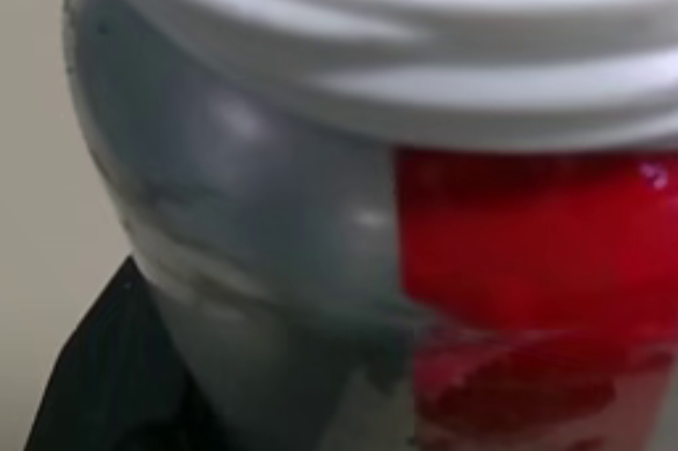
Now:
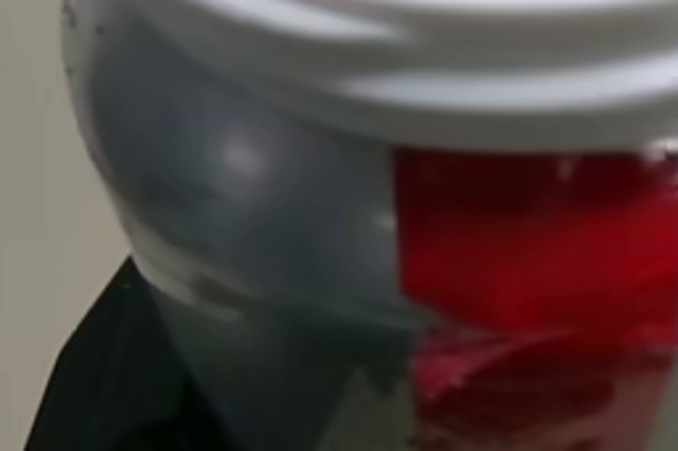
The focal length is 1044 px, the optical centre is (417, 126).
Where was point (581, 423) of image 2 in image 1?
on the gripper
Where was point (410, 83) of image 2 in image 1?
moved
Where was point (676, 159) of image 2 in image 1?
moved
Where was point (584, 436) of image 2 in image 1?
on the gripper
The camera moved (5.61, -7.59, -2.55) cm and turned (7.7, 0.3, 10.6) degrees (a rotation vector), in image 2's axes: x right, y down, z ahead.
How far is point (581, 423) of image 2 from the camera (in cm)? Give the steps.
Match in image 1: it moves with the camera, so can't triangulate
Depth by eye ≈ 6.7 cm
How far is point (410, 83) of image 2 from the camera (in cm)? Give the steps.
Match in image 1: it moved, so can't triangulate
Depth by eye ≈ 5.3 cm
